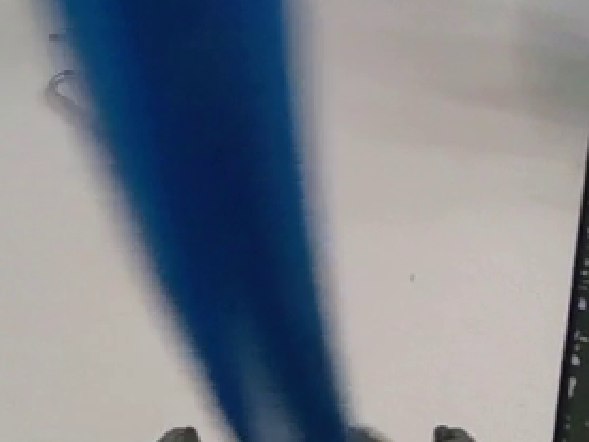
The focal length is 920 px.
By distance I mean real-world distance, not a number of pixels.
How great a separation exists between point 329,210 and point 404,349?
93 millimetres

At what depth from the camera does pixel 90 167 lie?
0.50m

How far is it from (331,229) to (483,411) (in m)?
0.12

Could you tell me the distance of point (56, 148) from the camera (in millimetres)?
511

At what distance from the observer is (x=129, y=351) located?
0.42 m

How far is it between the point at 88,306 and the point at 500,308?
198mm

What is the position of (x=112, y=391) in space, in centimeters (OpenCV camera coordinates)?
(-8.2, 7.7, 40.9)

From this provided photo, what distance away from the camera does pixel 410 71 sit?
1.816ft

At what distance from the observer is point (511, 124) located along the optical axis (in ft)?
1.72

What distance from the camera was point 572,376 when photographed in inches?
16.27

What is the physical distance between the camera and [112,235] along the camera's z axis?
47.0cm

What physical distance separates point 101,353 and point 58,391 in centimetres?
2.7

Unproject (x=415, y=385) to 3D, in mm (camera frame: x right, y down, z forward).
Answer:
(55, 75, 411)

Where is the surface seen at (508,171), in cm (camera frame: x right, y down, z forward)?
(11.6, -2.6, 50.0)

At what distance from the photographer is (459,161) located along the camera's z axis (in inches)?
19.92

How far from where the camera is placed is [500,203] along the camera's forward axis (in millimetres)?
486
